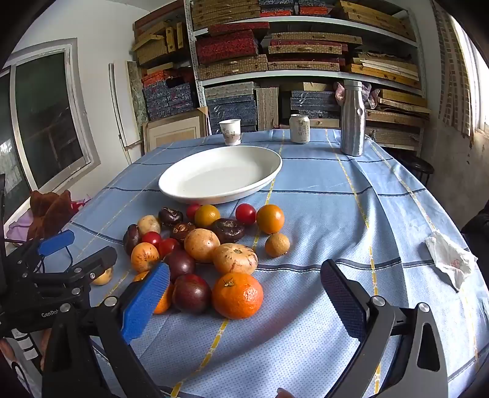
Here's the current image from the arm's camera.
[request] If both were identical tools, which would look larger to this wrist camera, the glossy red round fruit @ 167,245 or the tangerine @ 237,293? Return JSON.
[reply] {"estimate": "the tangerine"}
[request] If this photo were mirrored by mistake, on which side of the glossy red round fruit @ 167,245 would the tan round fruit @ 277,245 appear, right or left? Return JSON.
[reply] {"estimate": "left"}
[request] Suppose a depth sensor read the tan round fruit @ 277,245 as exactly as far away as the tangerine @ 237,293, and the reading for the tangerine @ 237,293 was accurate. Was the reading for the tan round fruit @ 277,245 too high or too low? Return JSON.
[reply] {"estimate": "too low"}
